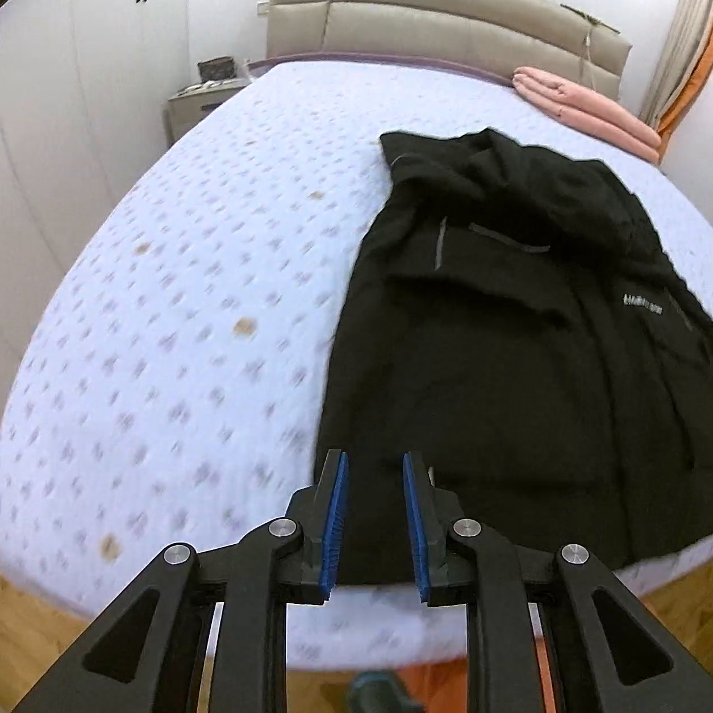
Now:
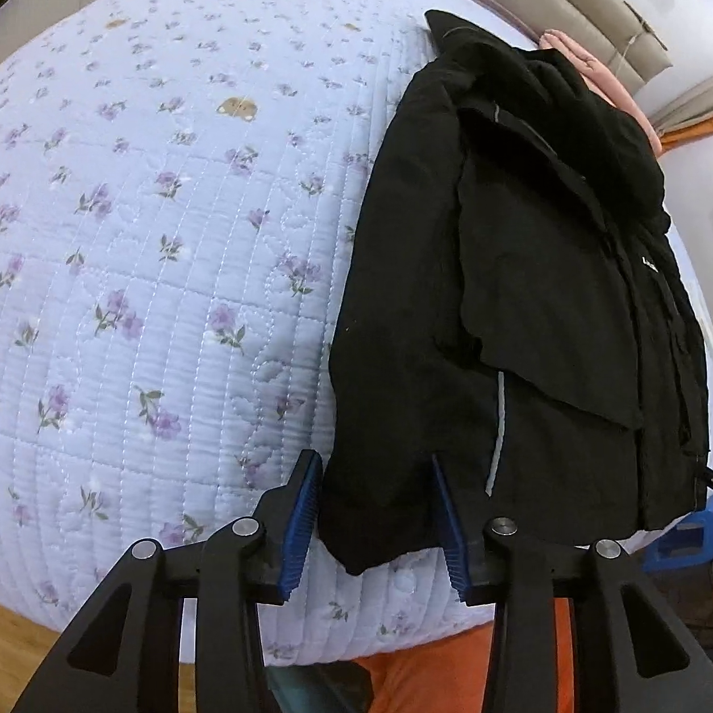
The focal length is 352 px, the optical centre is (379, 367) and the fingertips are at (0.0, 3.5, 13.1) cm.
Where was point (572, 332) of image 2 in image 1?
[508, 420]
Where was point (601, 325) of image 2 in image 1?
[547, 400]
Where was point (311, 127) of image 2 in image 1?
[292, 329]
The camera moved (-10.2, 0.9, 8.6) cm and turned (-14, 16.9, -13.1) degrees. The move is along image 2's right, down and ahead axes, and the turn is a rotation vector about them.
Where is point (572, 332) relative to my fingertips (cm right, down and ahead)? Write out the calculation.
In image 1: (508, 420)
Lens distortion: too large to triangulate
Depth by eye ≈ 18.6 cm
Right of the camera ≈ 11.5 cm
Down from the camera ≈ -2.1 cm
From the fingertips = (right, down, depth) - fingertips = (11.5, -2.1, 18.6) - (0.0, 3.5, 13.1) = (11.5, -5.6, 5.5) cm
Between the fingers? no
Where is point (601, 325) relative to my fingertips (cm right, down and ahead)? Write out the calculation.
In image 1: (547, 400)
Lens distortion: too large to triangulate
Depth by eye ≈ 20.7 cm
Right of the camera ≈ 15.4 cm
Down from the camera ≈ -2.9 cm
From the fingertips = (right, down, depth) - fingertips = (15.4, -2.9, 20.7) - (0.0, 3.5, 13.1) = (15.4, -6.4, 7.6) cm
Between the fingers? no
